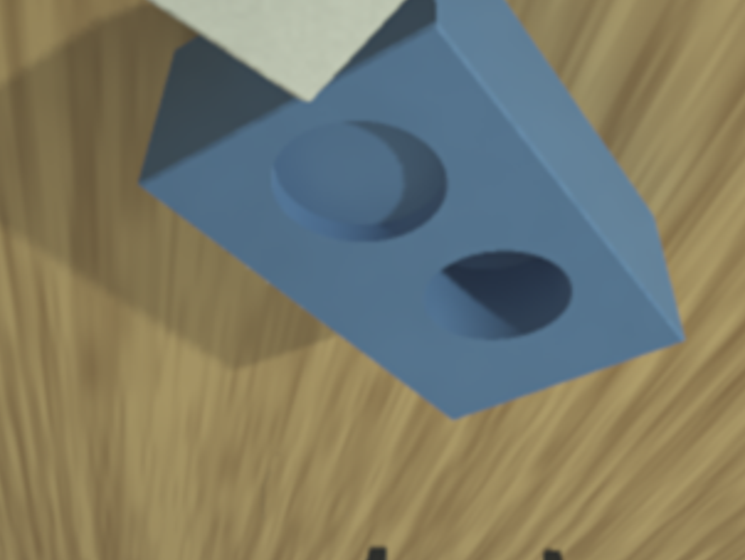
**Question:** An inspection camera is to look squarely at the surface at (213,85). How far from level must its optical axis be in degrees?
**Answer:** 0 deg.

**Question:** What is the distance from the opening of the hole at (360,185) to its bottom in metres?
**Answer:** 0.004 metres.

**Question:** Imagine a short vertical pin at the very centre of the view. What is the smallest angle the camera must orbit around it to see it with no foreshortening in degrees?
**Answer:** 38 deg.

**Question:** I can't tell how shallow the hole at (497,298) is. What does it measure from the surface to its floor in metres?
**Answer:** 0.017 metres.

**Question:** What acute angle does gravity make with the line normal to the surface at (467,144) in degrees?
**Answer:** 0 deg.

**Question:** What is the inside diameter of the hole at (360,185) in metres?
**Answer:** 0.027 metres.

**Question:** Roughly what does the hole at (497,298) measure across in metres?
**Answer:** 0.027 metres.

